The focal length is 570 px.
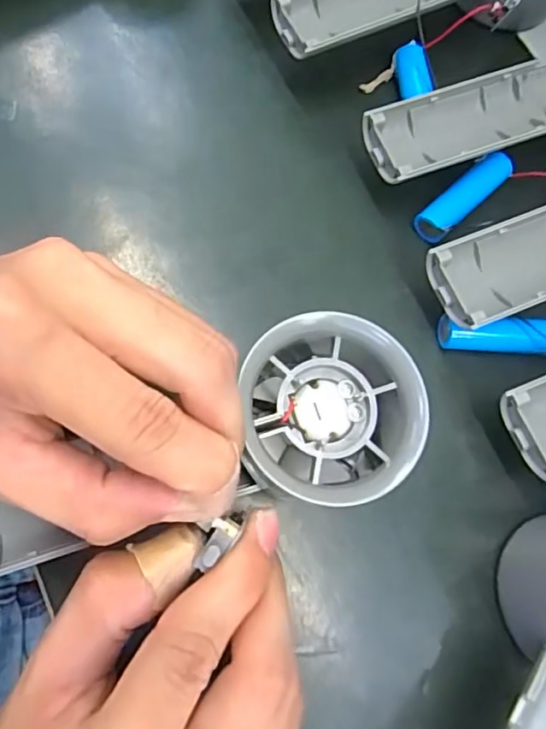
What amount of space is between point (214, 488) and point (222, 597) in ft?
0.099

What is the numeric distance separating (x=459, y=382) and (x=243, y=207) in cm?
11.9

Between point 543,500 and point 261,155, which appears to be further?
point 261,155

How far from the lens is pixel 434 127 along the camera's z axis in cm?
24.5

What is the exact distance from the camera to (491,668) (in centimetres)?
21.5

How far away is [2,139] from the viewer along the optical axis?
0.248 metres

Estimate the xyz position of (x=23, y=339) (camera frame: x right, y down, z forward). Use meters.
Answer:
(-0.058, -0.006, 0.127)

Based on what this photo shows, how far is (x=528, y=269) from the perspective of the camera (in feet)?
0.773

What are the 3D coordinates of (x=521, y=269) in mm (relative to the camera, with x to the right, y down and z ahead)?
(99, -39, 235)

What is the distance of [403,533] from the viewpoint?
8.96 inches

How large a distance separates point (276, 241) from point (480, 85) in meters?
0.111

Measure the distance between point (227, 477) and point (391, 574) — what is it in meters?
0.106

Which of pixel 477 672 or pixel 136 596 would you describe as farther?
pixel 477 672

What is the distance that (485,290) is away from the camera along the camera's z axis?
0.758 feet

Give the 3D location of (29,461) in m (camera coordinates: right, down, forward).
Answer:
(-0.066, 0.026, 0.153)

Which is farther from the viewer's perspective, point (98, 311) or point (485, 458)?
point (485, 458)

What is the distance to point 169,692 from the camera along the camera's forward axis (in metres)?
0.144

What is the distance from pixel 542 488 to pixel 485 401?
0.120 ft

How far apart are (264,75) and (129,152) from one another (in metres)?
0.076

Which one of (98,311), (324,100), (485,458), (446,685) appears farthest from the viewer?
(324,100)

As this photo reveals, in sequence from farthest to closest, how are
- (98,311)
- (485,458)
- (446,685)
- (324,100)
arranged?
(324,100) → (485,458) → (446,685) → (98,311)

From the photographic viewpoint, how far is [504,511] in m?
0.231

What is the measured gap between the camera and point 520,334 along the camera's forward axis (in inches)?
9.35
